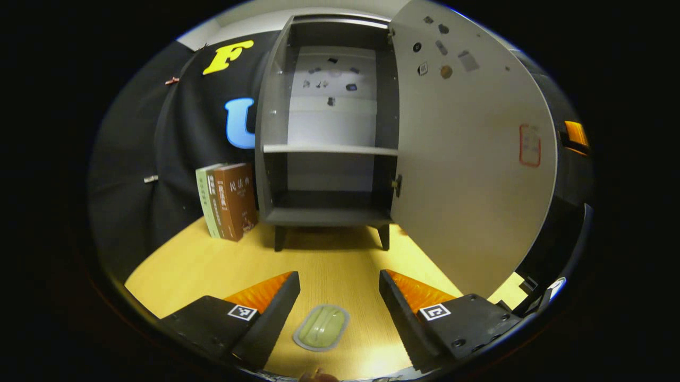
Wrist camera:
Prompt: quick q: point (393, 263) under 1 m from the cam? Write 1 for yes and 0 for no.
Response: 1

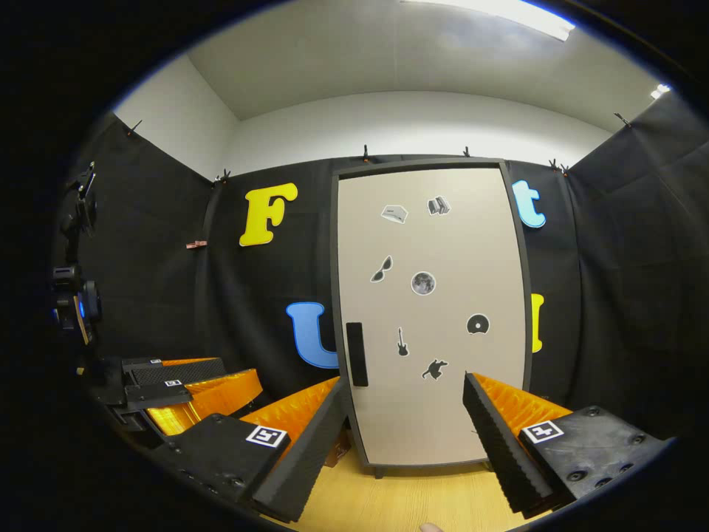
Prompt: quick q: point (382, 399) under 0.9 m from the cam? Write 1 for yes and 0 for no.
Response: 1

